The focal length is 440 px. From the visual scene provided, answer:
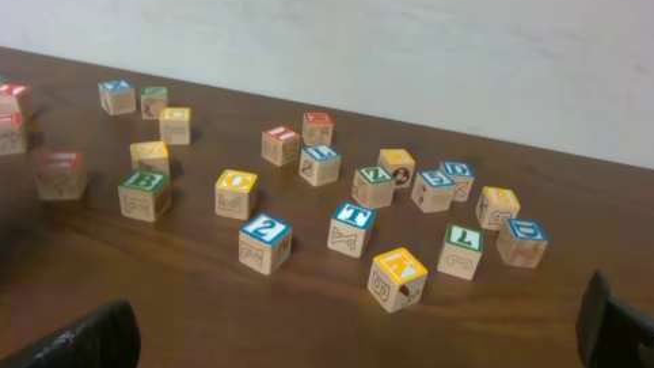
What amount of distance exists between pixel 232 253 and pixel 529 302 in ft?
0.780

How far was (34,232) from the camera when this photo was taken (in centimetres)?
35.0

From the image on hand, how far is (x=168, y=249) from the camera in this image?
0.349 metres

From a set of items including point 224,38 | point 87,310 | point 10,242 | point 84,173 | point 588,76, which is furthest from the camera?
point 224,38

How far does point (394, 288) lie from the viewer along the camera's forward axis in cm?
30.3

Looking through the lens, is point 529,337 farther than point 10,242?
No

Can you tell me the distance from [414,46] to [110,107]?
37.1cm

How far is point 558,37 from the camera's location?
51.3cm

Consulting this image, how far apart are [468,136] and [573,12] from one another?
0.192 meters

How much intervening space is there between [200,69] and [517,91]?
433mm

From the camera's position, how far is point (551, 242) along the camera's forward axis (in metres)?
0.408

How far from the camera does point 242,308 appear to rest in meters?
0.307

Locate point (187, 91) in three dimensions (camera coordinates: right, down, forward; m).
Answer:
(-0.188, -0.126, 0.609)

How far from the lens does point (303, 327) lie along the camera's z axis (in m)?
0.298

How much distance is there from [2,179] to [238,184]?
21.2cm

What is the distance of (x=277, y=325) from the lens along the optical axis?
29.8cm

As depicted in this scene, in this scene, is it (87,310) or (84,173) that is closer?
(87,310)

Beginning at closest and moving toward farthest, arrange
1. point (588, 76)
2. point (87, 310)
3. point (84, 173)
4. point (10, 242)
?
point (87, 310) < point (10, 242) < point (84, 173) < point (588, 76)

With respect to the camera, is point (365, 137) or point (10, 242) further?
point (365, 137)

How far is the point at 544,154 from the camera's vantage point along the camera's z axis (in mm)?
570

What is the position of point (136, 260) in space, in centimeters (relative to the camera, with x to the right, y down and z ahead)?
(-14.1, 5.7, 33.6)

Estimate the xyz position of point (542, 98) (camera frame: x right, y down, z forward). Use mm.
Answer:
(280, -111, 553)

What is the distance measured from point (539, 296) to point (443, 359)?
113 mm
